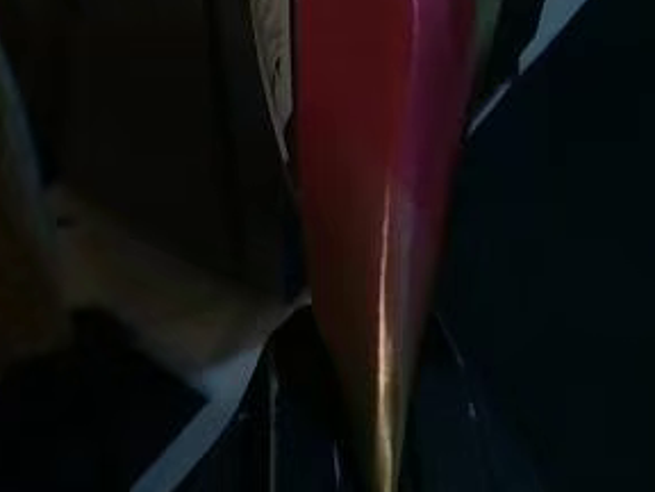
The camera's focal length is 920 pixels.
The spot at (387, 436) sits 0.077 m from the camera.
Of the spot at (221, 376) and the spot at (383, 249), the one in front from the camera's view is the spot at (383, 249).
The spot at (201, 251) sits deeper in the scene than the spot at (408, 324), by 0.831 m.
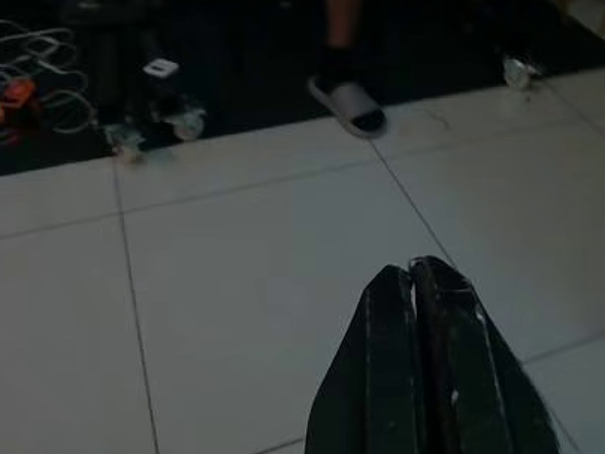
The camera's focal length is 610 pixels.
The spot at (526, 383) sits 0.076 m from the camera.
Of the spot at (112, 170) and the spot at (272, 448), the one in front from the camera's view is the spot at (272, 448).
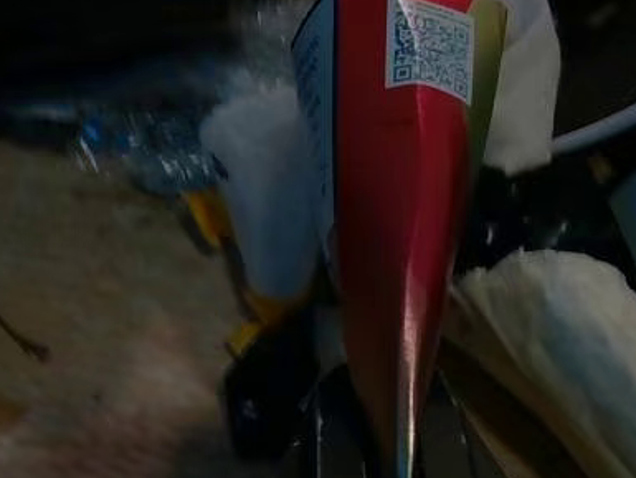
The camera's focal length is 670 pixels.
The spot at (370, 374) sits 0.083 m from the camera.
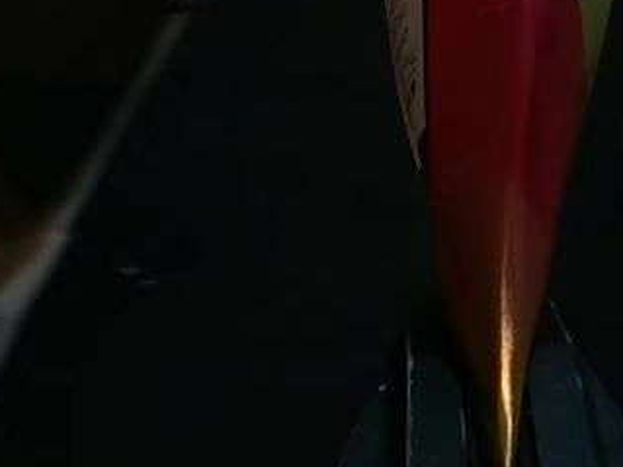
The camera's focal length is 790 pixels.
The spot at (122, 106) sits 1.048 m from the camera.
